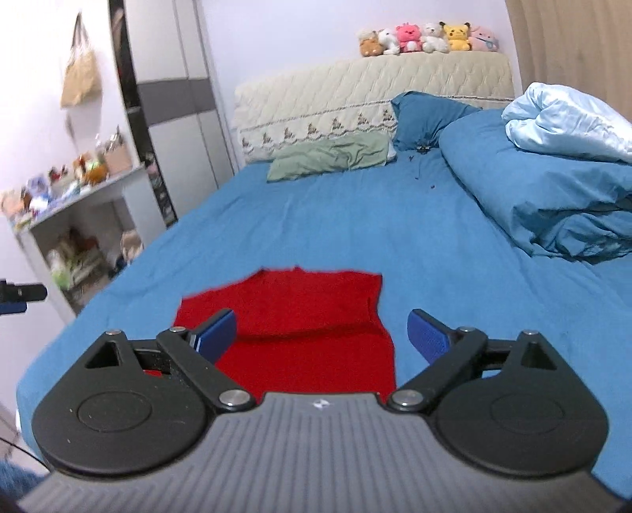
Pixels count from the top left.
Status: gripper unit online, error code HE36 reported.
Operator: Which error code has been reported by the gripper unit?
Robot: The reported error code is HE36.
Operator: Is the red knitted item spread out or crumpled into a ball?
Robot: The red knitted item is spread out.
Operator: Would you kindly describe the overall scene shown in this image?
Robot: The photograph shows a bedroom viewed from behind a black and grey gripper, with a large bed covered in blue bedding and a red knitted item lying on it. A row of plush toys sits along the top of the padded headboard. To the left are a cabinet and a white shelf unit crowded with small items, with a bag hanging on the wall above.
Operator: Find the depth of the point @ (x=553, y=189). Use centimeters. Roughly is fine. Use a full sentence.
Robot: The point @ (x=553, y=189) has a depth from the camera of 47cm.
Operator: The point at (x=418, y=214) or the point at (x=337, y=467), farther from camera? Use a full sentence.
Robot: Between the point at (x=337, y=467) and the point at (x=418, y=214), the one that lies farther from the camera is the point at (x=418, y=214).
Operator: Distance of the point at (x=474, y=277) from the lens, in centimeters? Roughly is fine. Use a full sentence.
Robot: Judging by eye, the point at (x=474, y=277) is 53cm from the camera.
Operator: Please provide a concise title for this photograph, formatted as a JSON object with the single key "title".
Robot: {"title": "Robotic Gripper Facing a Bed in a Bedroom"}
